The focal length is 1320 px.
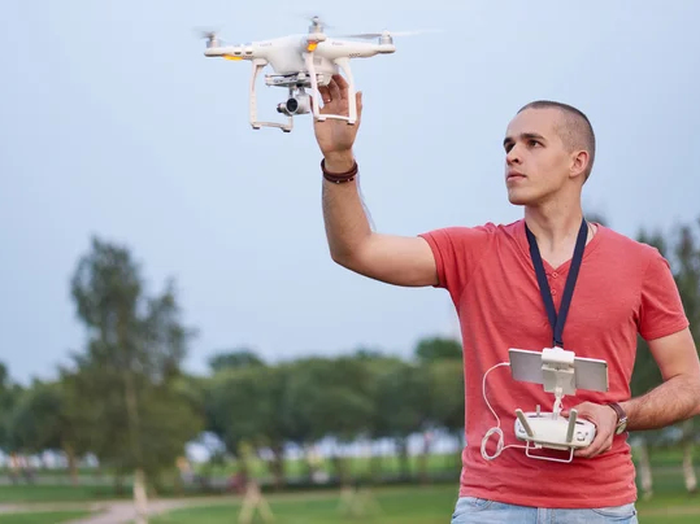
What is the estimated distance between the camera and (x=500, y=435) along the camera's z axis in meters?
4.29

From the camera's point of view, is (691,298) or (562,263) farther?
(691,298)

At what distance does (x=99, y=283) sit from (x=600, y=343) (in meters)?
49.6

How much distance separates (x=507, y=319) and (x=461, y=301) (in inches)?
7.9

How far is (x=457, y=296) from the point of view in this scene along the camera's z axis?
181 inches

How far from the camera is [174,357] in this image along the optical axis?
197ft

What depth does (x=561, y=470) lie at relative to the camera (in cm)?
430

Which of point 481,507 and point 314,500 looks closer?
point 481,507

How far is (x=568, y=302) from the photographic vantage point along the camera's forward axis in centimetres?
434

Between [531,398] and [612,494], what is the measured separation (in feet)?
1.36

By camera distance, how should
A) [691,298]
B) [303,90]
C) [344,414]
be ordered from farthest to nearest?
[344,414]
[691,298]
[303,90]

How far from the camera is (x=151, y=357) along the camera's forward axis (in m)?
54.3

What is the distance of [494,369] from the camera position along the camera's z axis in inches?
171

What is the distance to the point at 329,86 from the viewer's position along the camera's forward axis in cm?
418

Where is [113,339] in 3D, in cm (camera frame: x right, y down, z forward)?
(-950, 311, 5302)

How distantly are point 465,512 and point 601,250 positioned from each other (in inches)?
39.8

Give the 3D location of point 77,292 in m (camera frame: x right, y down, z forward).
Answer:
(-10.87, 1.22, 52.57)

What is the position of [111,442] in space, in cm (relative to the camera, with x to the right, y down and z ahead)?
(-981, 744, 5417)

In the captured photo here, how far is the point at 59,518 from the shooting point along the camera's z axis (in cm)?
6285

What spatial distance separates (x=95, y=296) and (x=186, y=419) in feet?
23.0

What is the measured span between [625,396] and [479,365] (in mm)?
498

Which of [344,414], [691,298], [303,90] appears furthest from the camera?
[344,414]

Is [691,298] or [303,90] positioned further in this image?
[691,298]
